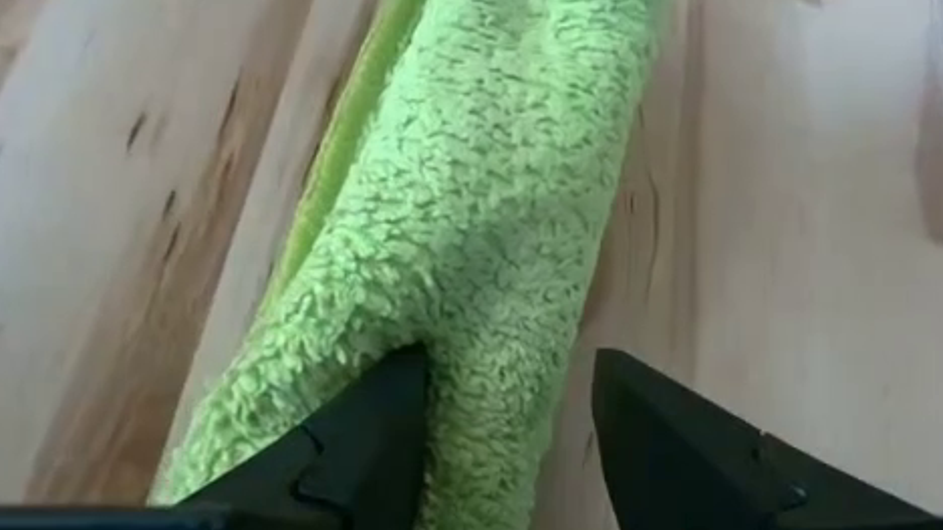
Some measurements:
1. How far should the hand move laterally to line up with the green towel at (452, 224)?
Left 11 mm.
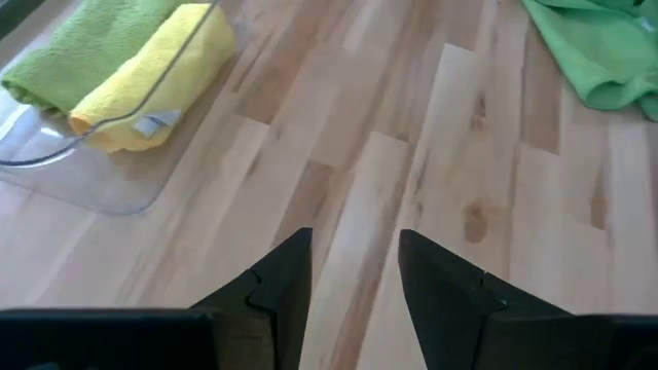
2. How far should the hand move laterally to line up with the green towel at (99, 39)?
Left 199 mm.
